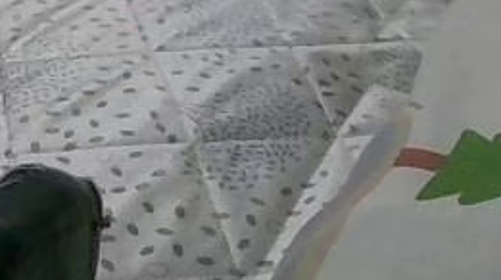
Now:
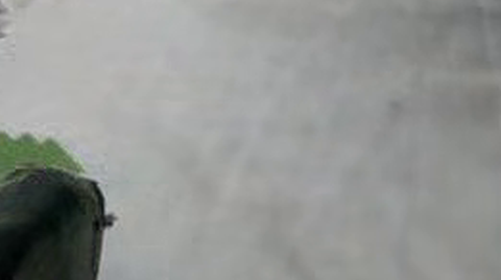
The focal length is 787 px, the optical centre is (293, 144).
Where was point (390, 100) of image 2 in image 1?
out of view
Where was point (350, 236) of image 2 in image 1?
out of view
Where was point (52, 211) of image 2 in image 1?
on the gripper
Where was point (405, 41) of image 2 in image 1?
out of view
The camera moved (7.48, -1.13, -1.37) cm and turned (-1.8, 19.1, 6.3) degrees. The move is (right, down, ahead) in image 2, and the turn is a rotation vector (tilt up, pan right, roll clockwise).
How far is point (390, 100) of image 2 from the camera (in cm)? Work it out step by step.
Same point in image 1: out of view, so can't triangulate
Depth by eye ~ 28.5 cm
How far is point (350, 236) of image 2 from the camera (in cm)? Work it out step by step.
Same point in image 1: out of view, so can't triangulate
Depth by eye ~ 23.8 cm
